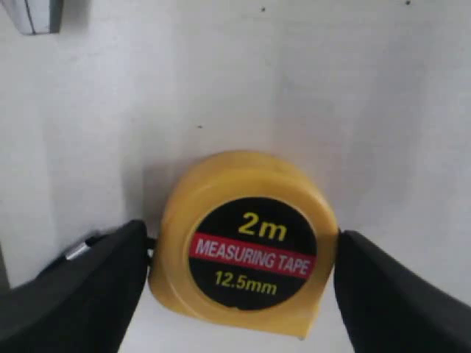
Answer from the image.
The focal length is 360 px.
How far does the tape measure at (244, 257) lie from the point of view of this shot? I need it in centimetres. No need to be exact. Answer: 12cm
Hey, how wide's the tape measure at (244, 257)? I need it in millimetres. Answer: 57mm
